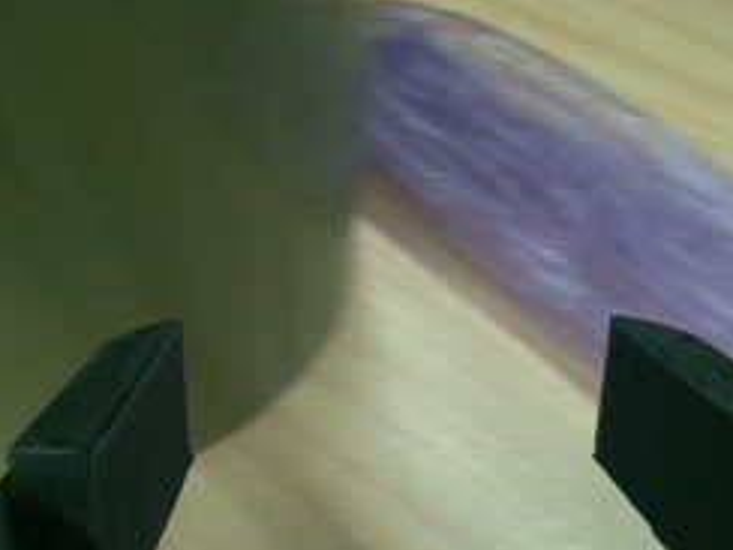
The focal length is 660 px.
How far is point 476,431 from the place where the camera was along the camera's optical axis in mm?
170

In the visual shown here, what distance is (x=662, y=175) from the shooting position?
0.780ft

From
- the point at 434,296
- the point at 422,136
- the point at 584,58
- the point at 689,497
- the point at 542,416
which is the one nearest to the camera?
the point at 689,497

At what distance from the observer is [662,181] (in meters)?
0.236

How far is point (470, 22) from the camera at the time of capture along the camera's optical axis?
0.315 meters

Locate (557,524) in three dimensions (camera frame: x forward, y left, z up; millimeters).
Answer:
(153, -45, -59)

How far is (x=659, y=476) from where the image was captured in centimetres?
8.5

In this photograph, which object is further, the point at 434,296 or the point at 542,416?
the point at 434,296

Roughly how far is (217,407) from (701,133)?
8.14 inches

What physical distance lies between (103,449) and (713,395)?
6.8 cm

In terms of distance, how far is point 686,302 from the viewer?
199mm

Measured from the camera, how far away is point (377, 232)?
22.0cm

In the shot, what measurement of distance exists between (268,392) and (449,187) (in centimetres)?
10.4

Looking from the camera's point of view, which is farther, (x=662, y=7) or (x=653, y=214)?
(x=662, y=7)

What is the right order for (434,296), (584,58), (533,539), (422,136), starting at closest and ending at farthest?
(533,539), (434,296), (422,136), (584,58)

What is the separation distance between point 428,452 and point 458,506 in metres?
0.016

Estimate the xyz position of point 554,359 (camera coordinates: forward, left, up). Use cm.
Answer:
(18.5, -5.3, -2.4)

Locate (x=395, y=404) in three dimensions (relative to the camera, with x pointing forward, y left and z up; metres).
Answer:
(0.175, -0.008, -0.035)

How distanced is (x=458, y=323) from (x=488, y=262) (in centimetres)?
2.7

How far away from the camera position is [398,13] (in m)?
0.321

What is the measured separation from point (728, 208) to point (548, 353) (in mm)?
92

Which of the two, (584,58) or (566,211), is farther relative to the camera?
(584,58)

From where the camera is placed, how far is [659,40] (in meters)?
0.301
